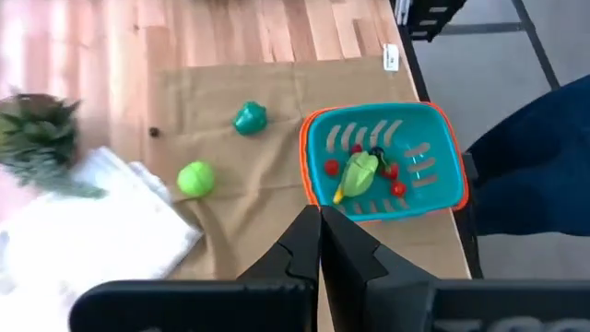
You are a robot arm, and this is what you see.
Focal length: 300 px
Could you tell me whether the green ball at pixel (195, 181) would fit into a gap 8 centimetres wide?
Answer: Yes
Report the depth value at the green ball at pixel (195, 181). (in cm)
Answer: 42.4 centimetres
